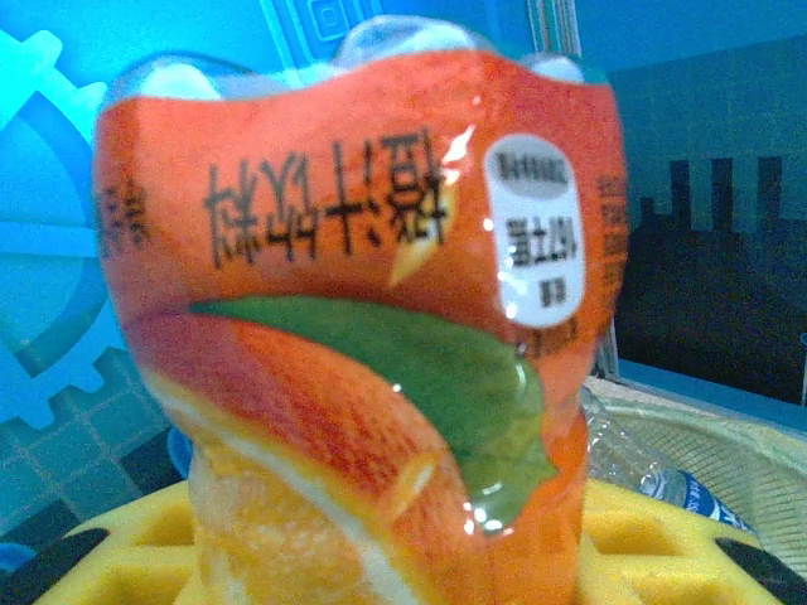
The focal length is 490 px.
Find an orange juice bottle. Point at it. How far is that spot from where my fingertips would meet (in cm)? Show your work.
Where the fingertips would meet: at (410, 482), depth ~ 9.3 cm
Orange juice bottle: at (362, 264), depth ~ 5.1 cm
Forward = object depth - fingertip depth = 5.1 - 9.3 = -4.2 cm
Right of the fingertips ~ -0.5 cm
Down from the fingertips ~ -3.8 cm
Distance = sqrt(forward**2 + right**2 + down**2) = sqrt((-4.2)**2 + (-0.5)**2 + (-3.8)**2) = 5.7 cm
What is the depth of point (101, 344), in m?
0.346
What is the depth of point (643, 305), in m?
0.676
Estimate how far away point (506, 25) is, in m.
0.534
